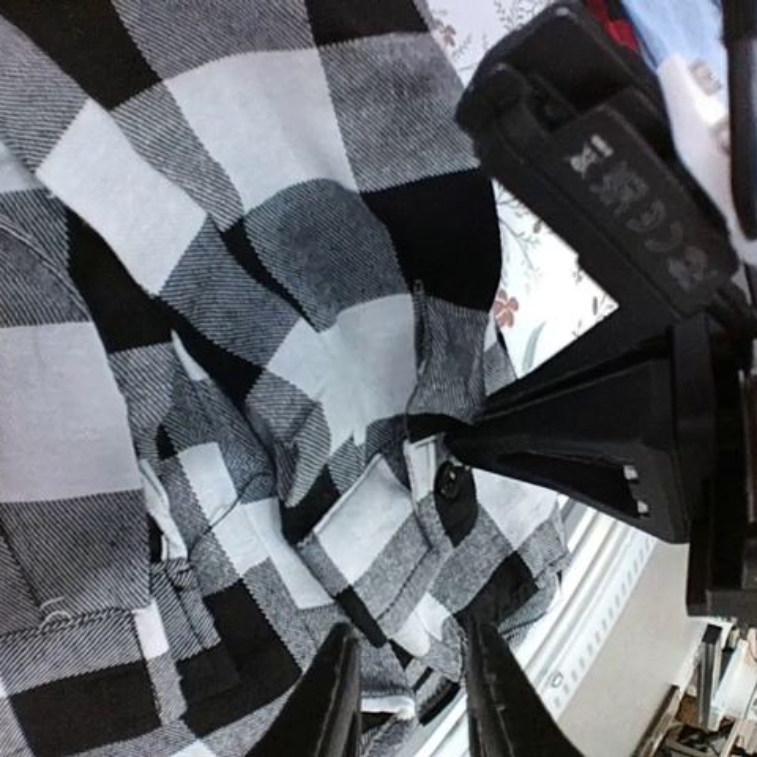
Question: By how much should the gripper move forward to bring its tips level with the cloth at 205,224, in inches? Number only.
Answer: 2.1

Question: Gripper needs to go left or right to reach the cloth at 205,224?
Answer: left

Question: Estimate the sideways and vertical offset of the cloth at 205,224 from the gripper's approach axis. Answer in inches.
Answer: 1.9 to the left, 2.7 up

